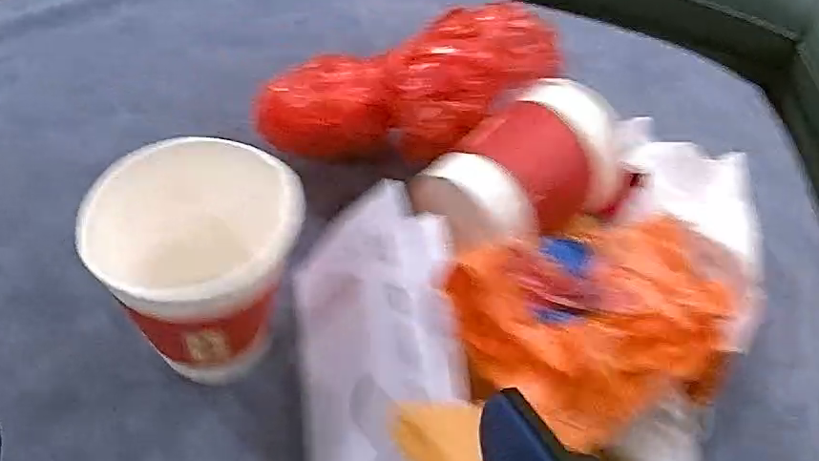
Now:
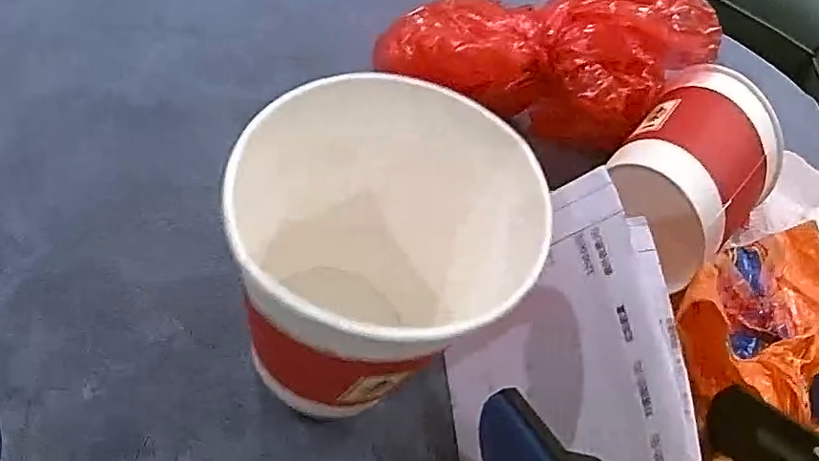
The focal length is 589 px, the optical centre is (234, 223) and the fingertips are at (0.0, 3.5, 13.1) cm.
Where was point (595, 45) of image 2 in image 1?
[424, 81]
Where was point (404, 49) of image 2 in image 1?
[262, 107]
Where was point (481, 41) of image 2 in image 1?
[322, 92]
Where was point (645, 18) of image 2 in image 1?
[472, 52]
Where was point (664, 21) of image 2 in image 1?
[494, 50]
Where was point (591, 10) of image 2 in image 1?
[422, 53]
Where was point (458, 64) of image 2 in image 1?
[303, 113]
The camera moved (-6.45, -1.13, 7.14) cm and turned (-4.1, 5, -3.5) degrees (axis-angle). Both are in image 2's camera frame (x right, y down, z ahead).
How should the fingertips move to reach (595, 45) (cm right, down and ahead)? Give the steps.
In image 1: (424, 81)
Lens distortion: too large to triangulate
Depth ≈ 18.1 cm
Right of the camera ≈ 13.3 cm
Down from the camera ≈ -6.6 cm
Offset = (right, down, depth) - fingertips = (13.3, -6.6, 18.1) - (0.0, 3.5, 13.1) = (13.3, -10.1, 5.0) cm
Is that point where the fingertips would close? no
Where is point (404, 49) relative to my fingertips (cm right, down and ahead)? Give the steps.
In image 1: (262, 107)
Lens distortion: small
Without the rotation = (262, 107) rotated by (4.1, -5, 3.5) degrees = (219, 63)
Shift in x = 219 - 404 = -185 px
Pixels from centre = 219 - 234 = -15 px
Depth = (focal length * move right - pixels from centre * move ahead) / shift = (589 * (-6.45) - (-15) * 7.14) / (-185) = (-3799.05 - (-107.1)) / (-185) = -3691.95 / (-185) = 20.0 cm
Right of the camera ≈ 6.1 cm
Down from the camera ≈ -6.3 cm
Offset = (right, down, depth) - fingertips = (6.1, -6.3, 20.0) - (0.0, 3.5, 13.1) = (6.1, -9.8, 6.9) cm
Is that point where the fingertips would close? no
